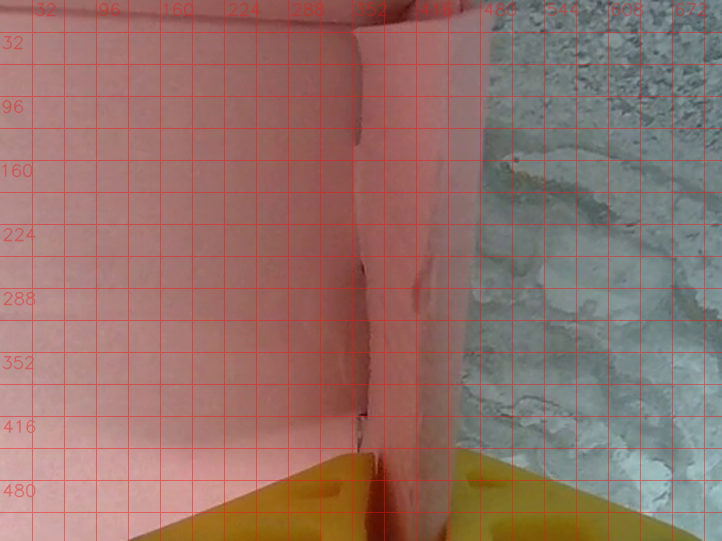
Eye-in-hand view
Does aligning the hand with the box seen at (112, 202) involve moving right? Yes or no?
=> No
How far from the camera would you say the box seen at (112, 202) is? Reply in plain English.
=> The box seen at (112, 202) is at a depth of 3.6 inches.
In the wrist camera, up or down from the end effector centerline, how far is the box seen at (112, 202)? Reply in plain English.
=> According to the wrist camera, the box seen at (112, 202) sits relative to the claw's center line at 1.5 inches up.
